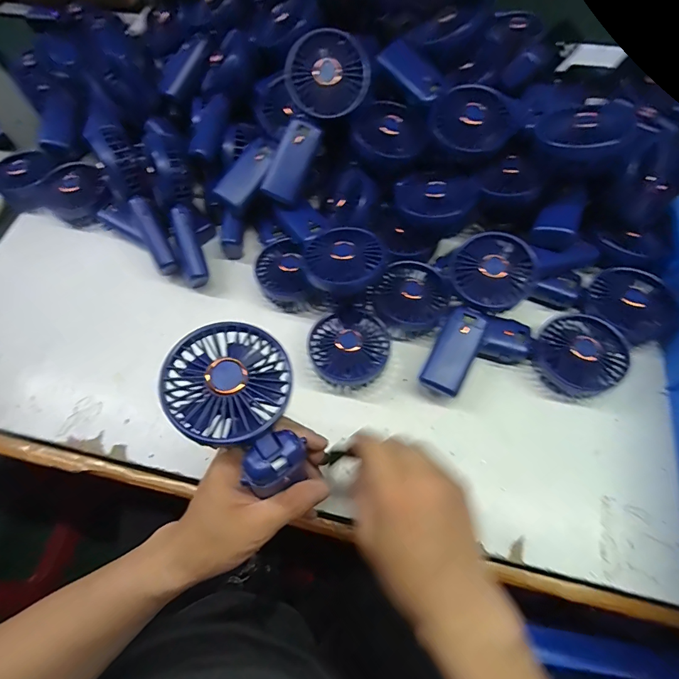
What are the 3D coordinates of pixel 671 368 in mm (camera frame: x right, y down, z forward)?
(348, 31, 420)

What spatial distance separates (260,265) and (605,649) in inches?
24.66

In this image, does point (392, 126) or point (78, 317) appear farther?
point (78, 317)

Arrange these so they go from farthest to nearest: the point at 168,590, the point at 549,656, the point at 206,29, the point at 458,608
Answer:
the point at 206,29 → the point at 549,656 → the point at 168,590 → the point at 458,608

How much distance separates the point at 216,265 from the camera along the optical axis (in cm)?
51.8

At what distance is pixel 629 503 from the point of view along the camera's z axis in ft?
1.254

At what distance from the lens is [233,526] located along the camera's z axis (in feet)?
0.915

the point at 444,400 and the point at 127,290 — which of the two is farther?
the point at 127,290

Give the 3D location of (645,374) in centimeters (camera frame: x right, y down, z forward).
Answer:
(33.2, 3.8, 43.6)

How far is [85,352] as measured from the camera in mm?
477

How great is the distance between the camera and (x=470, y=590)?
24.5 centimetres

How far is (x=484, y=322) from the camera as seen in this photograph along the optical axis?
0.414 m

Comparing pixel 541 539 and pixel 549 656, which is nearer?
pixel 541 539

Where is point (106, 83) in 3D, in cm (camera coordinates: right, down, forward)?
(-30.6, -33.7, 52.7)

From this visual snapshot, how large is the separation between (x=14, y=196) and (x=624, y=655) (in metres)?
0.988

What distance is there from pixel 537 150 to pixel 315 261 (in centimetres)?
27.2

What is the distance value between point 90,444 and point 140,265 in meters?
0.235

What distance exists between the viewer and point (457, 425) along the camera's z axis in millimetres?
427

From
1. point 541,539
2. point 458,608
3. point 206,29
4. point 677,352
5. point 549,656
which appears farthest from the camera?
point 206,29

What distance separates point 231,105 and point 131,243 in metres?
0.225

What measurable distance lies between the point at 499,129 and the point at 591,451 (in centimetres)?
35.3

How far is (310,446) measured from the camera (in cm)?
30.7

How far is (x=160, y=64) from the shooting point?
1.985 ft
